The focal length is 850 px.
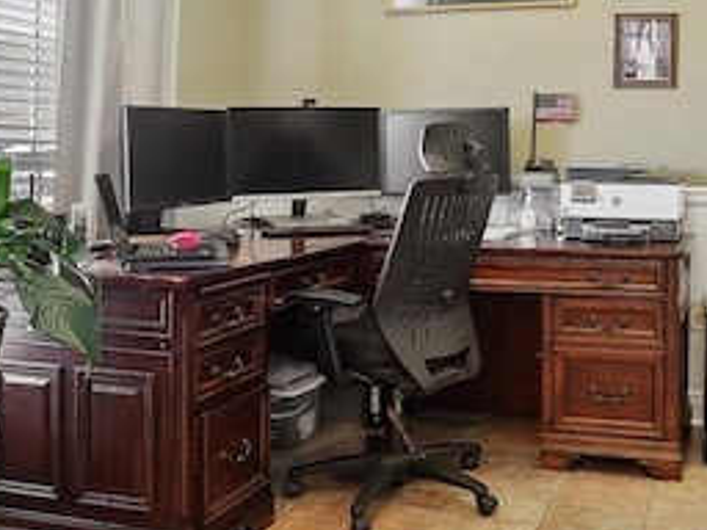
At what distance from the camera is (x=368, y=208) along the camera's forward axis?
12.7ft

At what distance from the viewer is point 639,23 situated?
10.8ft

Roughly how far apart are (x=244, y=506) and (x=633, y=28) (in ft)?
7.48

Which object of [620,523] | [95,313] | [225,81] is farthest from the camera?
[225,81]

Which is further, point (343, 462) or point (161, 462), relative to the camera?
point (343, 462)

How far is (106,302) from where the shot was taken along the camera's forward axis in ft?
8.23

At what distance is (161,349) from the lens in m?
2.46

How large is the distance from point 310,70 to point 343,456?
1746 mm

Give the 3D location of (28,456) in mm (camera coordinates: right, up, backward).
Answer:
(-844, -507, -2692)

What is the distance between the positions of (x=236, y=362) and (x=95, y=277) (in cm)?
45

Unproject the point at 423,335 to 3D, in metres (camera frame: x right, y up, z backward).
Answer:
(0.24, -0.22, -2.74)

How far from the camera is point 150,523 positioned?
252cm

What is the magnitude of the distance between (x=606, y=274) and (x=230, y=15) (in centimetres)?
209

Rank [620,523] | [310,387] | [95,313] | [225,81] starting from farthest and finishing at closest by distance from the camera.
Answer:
[225,81]
[310,387]
[620,523]
[95,313]

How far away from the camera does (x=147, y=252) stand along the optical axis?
260 centimetres

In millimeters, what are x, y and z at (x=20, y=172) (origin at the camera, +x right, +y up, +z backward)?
(-1063, 328, -3159)

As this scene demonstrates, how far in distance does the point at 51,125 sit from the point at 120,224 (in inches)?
28.6

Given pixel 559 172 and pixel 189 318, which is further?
pixel 559 172

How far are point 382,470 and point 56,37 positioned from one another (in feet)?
6.07

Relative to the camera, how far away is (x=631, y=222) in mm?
3001

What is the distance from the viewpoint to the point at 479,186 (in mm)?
2699

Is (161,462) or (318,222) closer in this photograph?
(161,462)

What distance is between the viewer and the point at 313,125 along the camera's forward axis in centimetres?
341
